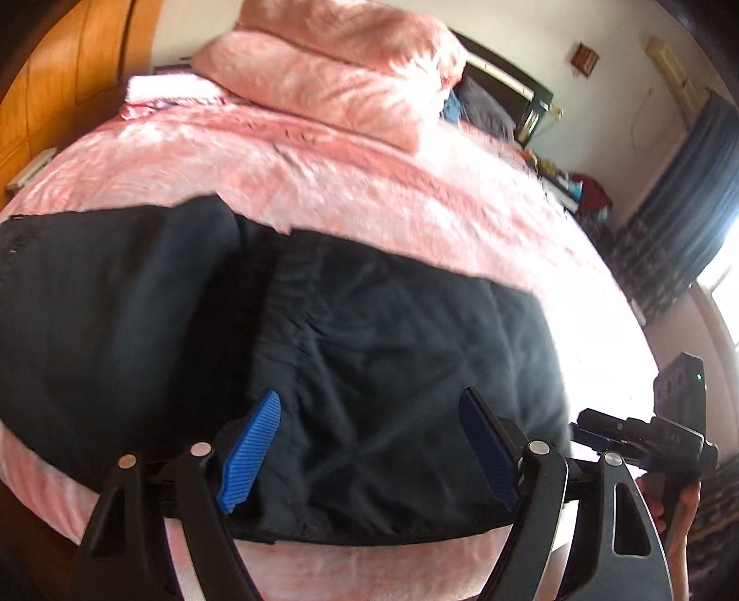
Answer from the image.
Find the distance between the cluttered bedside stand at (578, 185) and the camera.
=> approx. 1509 millimetres
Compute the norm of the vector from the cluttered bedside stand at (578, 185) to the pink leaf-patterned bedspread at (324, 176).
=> approx. 2099 millimetres
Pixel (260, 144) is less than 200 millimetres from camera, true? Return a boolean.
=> false
